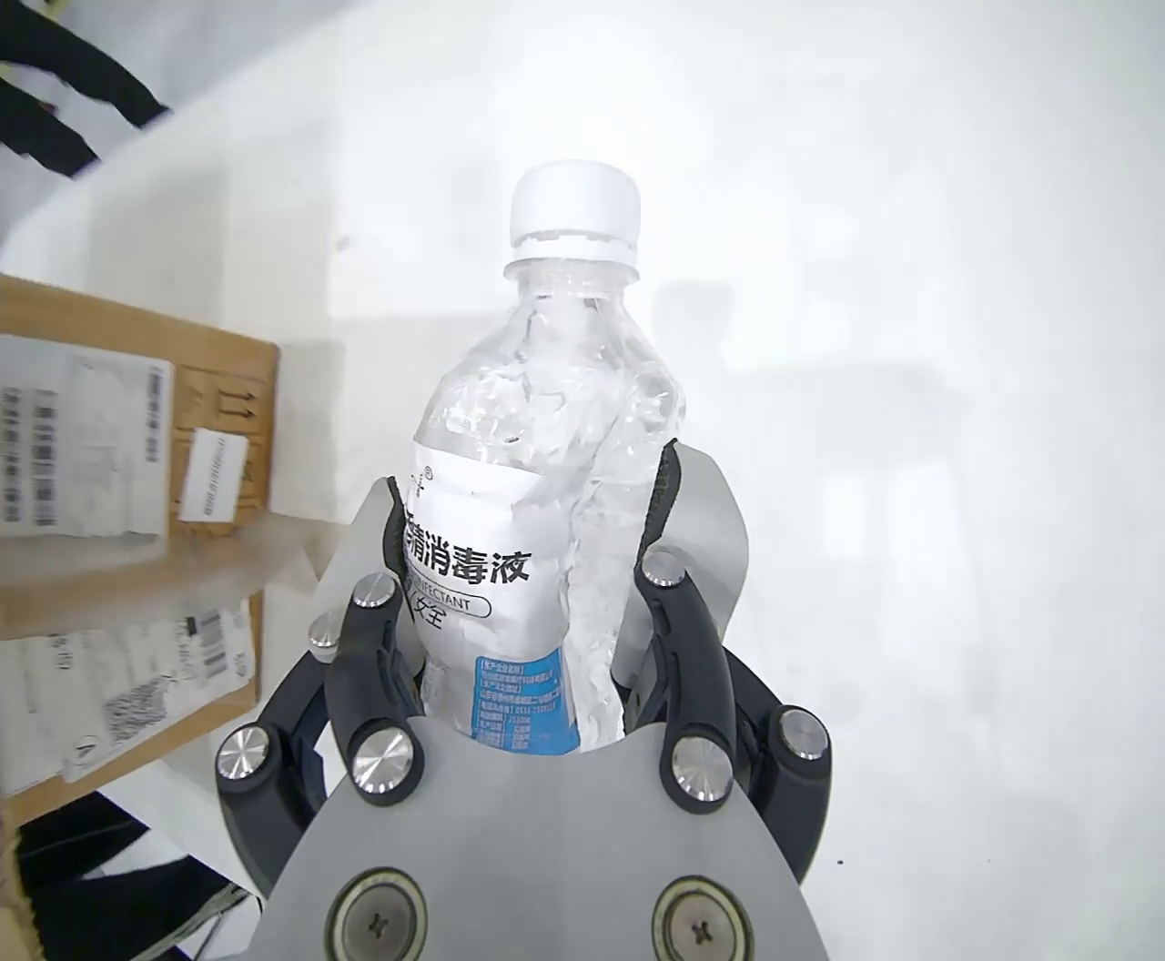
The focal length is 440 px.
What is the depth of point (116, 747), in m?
0.21
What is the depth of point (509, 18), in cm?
20.3
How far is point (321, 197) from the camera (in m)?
0.25
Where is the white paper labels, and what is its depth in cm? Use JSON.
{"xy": [84, 444], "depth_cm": 19.2}
